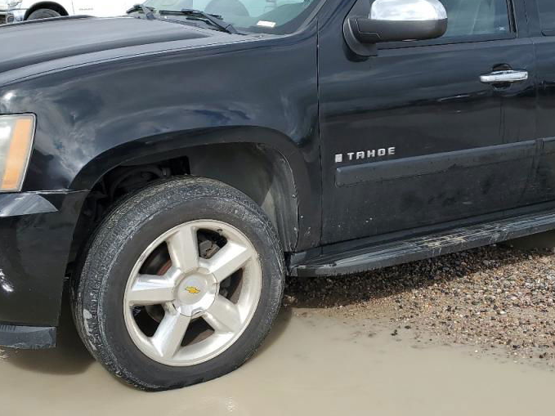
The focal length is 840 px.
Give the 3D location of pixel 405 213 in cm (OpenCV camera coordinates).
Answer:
(55, 2, 362)

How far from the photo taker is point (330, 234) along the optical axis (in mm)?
3479

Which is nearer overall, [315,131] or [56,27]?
[315,131]

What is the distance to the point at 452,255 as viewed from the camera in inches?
184

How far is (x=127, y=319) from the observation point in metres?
3.03

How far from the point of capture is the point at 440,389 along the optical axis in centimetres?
323

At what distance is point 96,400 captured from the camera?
3.20 m

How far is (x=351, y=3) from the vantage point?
3.40 meters

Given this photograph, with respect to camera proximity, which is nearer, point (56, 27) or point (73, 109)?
point (73, 109)

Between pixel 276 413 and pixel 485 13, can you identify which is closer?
pixel 276 413

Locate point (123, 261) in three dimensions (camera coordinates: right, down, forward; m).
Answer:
(-0.53, 0.18, 2.95)

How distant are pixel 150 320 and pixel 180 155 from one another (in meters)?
0.69

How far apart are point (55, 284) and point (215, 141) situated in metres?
0.74

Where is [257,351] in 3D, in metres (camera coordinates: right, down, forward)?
(-0.08, 0.59, 3.56)

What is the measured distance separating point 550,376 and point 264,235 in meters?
1.25

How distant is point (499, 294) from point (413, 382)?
3.34 ft

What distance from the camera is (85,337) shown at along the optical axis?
9.96 ft

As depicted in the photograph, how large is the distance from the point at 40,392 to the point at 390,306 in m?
1.61

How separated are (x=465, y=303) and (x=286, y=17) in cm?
161

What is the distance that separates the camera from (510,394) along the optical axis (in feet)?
10.5

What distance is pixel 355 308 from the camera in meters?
3.99
